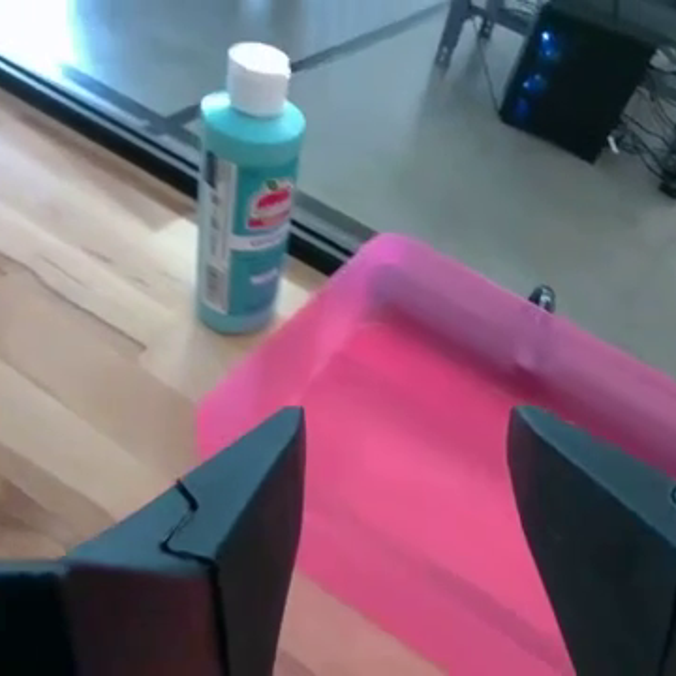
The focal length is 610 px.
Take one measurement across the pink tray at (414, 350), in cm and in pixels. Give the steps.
Actual span ≈ 19.2 cm
Edges: (400, 638), (574, 326)
Span in pixels = √((574 − 400)² + (638 − 326)²) = 357 px
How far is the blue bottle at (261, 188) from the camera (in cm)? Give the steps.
Actual span ≈ 4.7 cm
Edges: (201, 187), (295, 189)
Span in pixels = √((295 − 201)² + (189 − 187)²) = 94 px
Depth = focal length × actual span ÷ span in pixels = 610 × 4.7 ÷ 94 = 30.5 cm
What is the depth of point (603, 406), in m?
0.359
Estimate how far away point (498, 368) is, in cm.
38.3
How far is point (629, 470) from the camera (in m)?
0.077
